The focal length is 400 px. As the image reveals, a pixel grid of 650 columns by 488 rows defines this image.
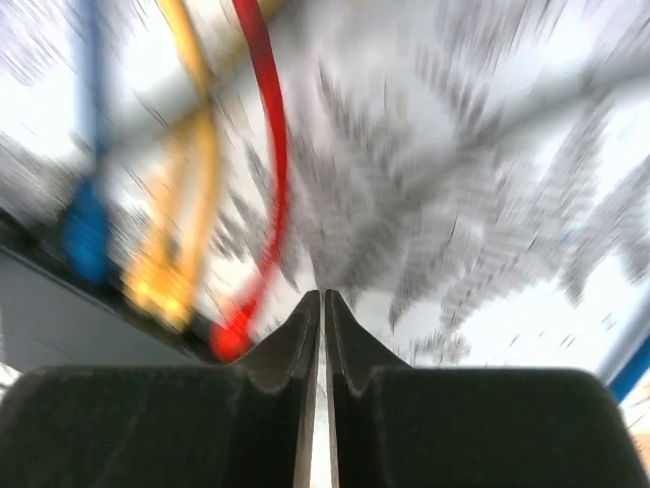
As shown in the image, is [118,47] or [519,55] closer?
[519,55]

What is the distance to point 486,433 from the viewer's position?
0.101ft

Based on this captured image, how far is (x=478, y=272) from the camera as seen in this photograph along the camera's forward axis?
5.56 inches

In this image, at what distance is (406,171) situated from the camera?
0.130 m

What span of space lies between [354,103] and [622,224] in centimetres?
8.9

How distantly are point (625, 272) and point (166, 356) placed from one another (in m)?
0.186

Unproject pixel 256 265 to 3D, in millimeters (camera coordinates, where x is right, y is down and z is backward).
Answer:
(-29, 7, -170)

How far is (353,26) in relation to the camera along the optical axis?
0.369 ft

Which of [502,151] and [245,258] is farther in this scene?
[245,258]

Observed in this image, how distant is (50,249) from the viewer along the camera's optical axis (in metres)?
0.196

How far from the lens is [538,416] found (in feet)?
0.103

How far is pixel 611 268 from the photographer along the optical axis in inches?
4.99

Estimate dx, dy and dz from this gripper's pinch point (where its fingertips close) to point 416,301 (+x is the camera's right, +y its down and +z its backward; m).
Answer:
(0.037, 0.002, -0.007)

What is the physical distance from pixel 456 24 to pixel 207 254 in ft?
0.419

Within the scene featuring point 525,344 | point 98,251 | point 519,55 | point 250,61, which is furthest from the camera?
point 98,251

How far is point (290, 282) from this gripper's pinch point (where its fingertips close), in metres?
0.025

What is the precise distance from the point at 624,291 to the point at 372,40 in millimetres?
113

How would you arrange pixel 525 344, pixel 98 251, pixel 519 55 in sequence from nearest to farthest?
1. pixel 519 55
2. pixel 525 344
3. pixel 98 251

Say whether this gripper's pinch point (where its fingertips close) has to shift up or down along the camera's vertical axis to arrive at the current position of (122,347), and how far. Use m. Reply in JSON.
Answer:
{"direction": "down", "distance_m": 0.029}

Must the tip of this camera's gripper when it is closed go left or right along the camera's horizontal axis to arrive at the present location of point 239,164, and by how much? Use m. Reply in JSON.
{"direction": "left", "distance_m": 0.030}

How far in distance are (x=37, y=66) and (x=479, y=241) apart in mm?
176

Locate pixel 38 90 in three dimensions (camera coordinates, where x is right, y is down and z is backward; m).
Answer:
(-0.114, -0.062, -0.156)

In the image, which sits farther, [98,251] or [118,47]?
[98,251]

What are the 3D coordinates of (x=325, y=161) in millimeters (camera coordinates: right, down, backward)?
(0, -30, -136)

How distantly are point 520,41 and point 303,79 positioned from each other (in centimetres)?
6.2

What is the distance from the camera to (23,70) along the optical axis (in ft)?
0.503

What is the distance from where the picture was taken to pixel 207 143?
0.146 metres
